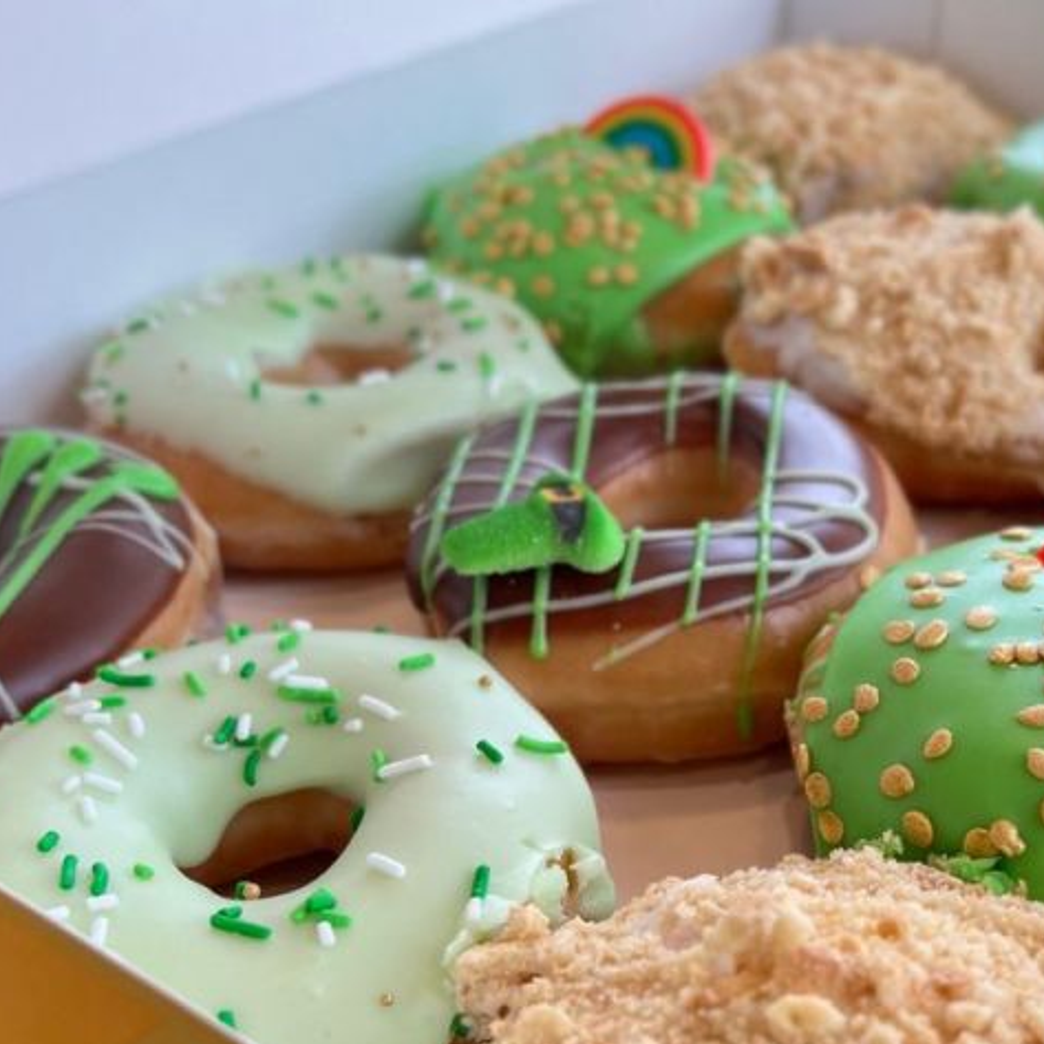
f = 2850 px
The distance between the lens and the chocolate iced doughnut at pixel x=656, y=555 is four hundred forty millimetres.
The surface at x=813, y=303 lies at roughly five hundred seven millimetres from the camera.
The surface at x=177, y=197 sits five hundred fifteen millimetres from the camera.
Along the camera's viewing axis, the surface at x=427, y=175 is five hundred sixty-six millimetres out.
